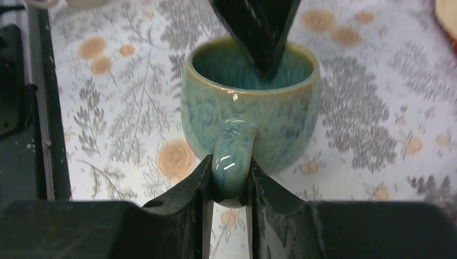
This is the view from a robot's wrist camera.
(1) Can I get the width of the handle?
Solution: Around 19 millimeters
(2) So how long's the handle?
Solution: Around 51 millimeters
